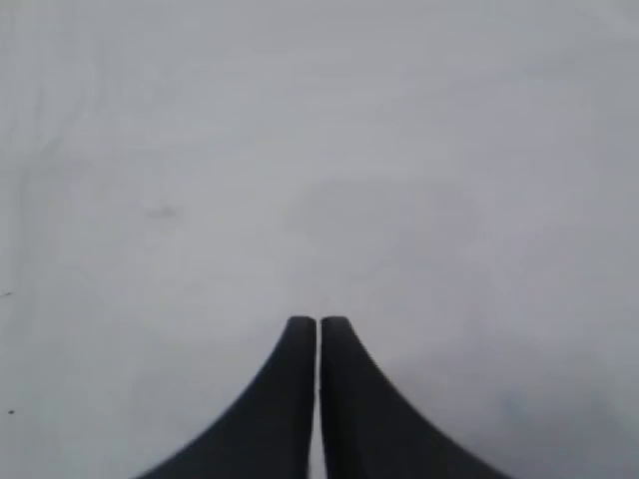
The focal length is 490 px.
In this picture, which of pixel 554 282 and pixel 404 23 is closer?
pixel 554 282

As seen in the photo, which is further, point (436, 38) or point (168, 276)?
point (436, 38)

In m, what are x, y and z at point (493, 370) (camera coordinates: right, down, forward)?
(0.066, 0.059, 0.189)

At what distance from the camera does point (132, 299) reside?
0.201 m

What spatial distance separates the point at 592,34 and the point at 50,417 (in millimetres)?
375

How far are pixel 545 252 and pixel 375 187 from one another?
0.083m

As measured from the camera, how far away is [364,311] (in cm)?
20.2

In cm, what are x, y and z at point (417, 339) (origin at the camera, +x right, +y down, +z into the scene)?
(3.8, 4.9, 19.5)

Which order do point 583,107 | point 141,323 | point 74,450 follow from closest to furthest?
point 74,450 < point 141,323 < point 583,107

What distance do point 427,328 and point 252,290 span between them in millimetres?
74

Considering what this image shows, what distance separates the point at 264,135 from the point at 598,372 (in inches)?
7.37

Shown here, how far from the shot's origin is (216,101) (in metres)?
0.278

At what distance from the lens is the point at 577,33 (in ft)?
1.088

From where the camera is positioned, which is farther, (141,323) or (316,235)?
(316,235)

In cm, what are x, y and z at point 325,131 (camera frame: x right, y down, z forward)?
(0.3, -4.7, 26.6)

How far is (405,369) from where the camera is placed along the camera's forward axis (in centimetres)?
18.8

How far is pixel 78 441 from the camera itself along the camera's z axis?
0.168 metres

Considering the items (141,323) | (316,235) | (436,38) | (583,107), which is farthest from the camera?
(436,38)

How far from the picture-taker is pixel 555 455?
171 mm

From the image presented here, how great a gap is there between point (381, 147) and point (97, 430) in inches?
7.10

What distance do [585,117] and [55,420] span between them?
29.5 cm

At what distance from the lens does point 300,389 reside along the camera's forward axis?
3.28 inches

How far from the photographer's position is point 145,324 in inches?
7.68
